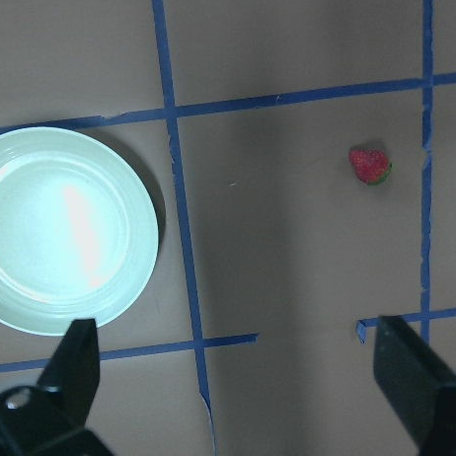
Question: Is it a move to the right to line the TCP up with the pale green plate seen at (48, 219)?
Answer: no

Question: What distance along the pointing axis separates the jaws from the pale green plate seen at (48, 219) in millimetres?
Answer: approx. 277 mm

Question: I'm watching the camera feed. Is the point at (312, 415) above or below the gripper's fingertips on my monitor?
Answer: below

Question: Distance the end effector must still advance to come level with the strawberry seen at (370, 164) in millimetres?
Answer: approx. 272 mm

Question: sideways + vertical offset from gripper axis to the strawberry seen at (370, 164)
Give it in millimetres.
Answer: 134 mm right / 32 mm up

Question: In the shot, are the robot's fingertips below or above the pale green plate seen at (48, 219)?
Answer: below

